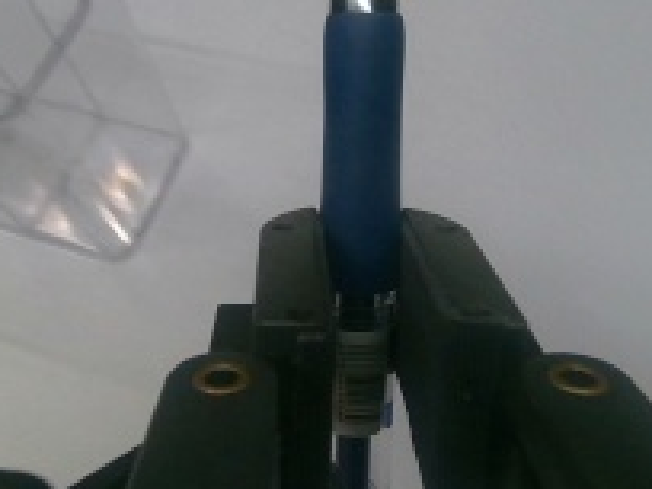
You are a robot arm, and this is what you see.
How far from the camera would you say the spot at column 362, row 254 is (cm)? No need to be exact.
Approximately 9 centimeters.
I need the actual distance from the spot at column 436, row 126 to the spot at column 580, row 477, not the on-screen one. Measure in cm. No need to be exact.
About 22 centimeters apart.
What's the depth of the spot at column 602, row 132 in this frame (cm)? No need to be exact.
26 centimeters, roughly.
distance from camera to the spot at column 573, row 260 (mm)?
It's roughly 237 millimeters from the lens.
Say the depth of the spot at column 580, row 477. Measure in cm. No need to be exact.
It's roughly 6 centimeters from the lens.
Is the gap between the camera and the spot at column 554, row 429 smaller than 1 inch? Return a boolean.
false
